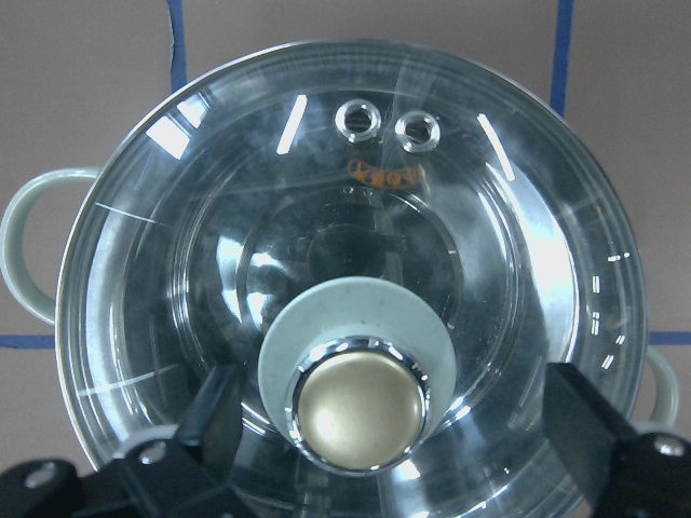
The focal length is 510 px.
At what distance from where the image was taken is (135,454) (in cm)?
9.8

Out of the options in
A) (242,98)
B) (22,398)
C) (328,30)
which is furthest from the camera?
(22,398)

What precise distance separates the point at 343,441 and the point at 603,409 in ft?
0.234

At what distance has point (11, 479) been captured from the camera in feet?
0.304

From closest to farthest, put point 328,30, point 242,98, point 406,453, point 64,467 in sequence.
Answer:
point 64,467, point 406,453, point 242,98, point 328,30

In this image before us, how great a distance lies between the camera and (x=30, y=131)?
32.0cm

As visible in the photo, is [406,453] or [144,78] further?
[144,78]

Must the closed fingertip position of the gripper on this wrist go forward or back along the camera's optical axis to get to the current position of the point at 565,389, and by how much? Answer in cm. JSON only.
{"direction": "back", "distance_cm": 3.1}

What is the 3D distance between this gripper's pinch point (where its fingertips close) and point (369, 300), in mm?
26

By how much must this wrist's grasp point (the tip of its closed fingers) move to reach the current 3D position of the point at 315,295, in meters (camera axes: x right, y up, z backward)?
(-0.024, 0.026, -0.007)

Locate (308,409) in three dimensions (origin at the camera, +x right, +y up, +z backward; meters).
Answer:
(-0.014, -0.045, -0.148)

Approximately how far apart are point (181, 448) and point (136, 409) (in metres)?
0.134

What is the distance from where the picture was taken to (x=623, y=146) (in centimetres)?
32.9

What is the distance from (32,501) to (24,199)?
15.8 cm

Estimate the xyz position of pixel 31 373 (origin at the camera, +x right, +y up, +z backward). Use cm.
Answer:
(-22.5, -8.1, -35.0)

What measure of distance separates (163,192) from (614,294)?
18.8cm

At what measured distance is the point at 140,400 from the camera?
22.1cm

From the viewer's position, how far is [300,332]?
16.3cm

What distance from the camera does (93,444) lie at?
208 millimetres

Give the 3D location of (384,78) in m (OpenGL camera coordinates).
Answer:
(0.012, 0.071, -0.201)

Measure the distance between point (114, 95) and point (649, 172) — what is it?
1.145ft

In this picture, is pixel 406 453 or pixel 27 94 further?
pixel 27 94

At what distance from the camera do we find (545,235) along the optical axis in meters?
0.212

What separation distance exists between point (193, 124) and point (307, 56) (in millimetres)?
52

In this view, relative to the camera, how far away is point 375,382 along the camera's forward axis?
0.480ft

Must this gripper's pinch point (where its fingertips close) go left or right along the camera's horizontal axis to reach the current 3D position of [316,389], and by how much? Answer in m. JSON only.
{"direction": "left", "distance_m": 0.022}

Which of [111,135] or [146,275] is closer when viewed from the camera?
[146,275]
